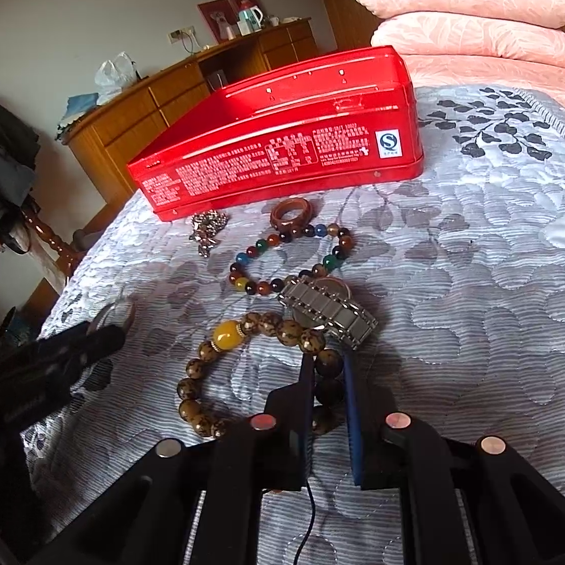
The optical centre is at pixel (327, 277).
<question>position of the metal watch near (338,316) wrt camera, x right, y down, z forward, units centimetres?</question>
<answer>(0.4, 1.4, 13.0)</answer>
